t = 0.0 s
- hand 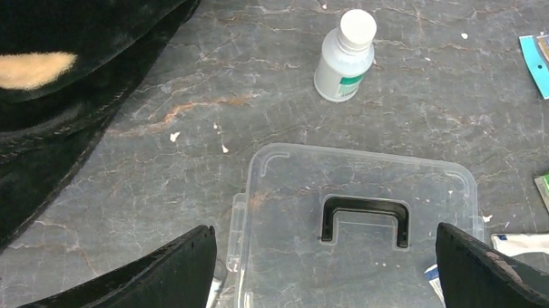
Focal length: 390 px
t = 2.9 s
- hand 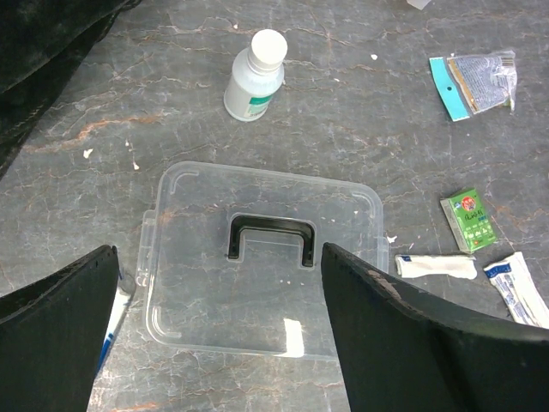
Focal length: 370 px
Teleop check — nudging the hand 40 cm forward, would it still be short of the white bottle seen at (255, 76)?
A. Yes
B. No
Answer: B. No
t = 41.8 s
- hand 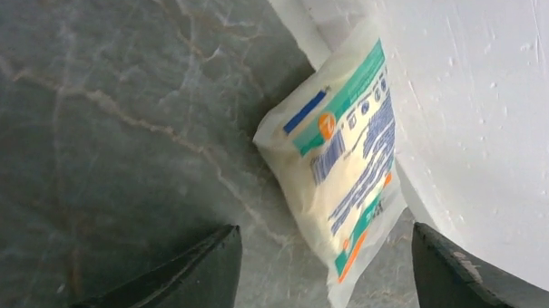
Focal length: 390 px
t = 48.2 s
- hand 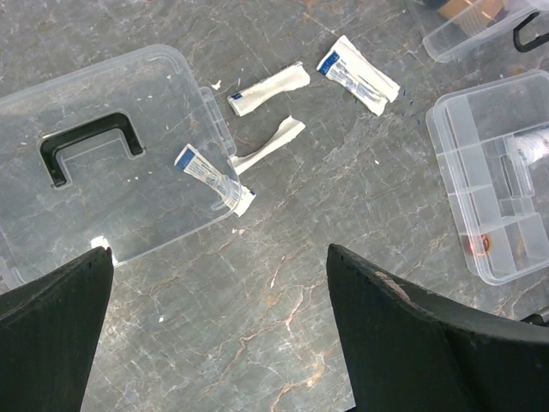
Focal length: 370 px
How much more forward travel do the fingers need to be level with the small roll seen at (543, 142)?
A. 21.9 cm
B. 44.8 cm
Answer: A. 21.9 cm
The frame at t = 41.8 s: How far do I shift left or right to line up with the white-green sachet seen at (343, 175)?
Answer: Right 0.8 cm.
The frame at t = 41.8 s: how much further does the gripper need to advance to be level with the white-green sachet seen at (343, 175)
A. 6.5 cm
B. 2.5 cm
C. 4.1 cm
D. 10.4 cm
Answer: B. 2.5 cm
